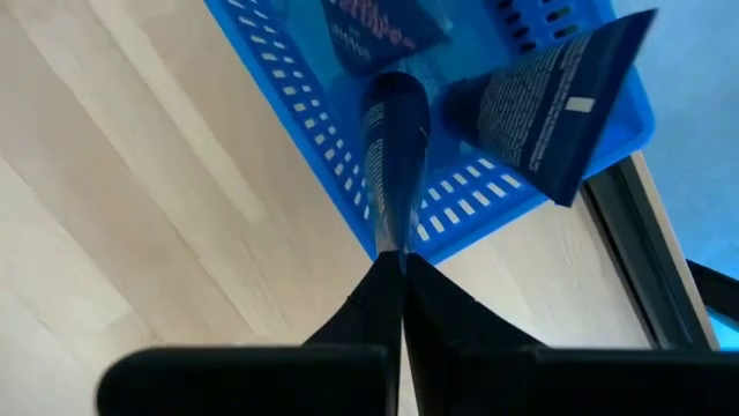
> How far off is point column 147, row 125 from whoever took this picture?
approx. 180 millimetres
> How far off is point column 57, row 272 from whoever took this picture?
approx. 196 millimetres
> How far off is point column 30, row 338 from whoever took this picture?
approx. 204 millimetres
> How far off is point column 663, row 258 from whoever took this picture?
approx. 191 millimetres
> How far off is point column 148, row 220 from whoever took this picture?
approx. 191 millimetres
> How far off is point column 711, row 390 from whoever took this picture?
approx. 35 millimetres
